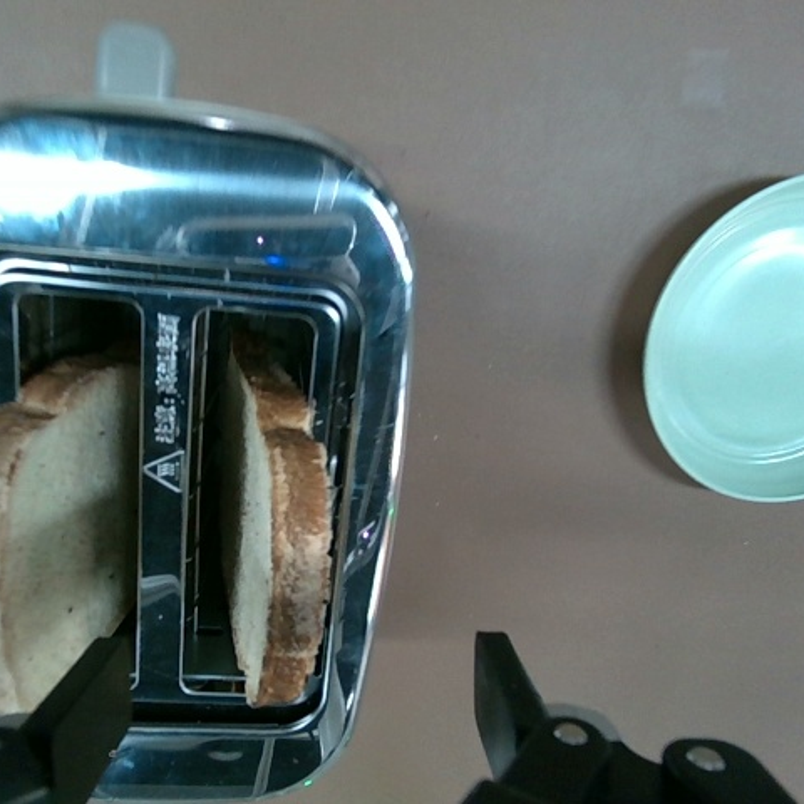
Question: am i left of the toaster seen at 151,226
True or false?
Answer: false

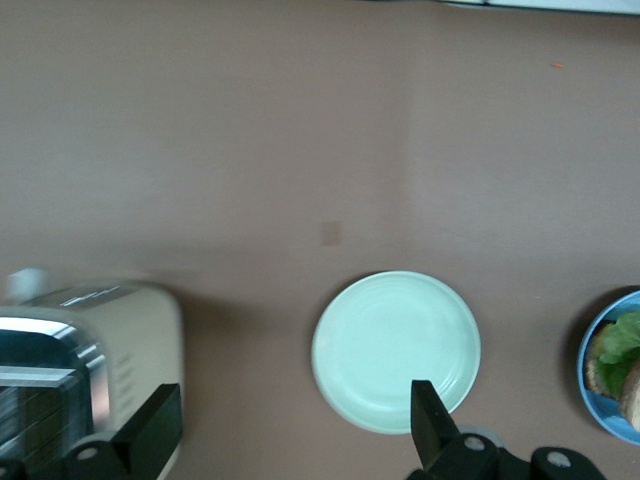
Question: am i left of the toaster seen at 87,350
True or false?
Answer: false

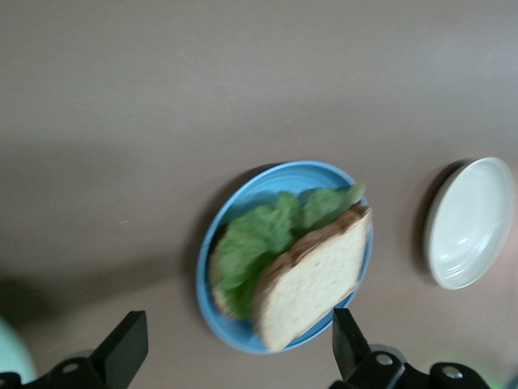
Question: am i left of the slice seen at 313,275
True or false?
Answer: true

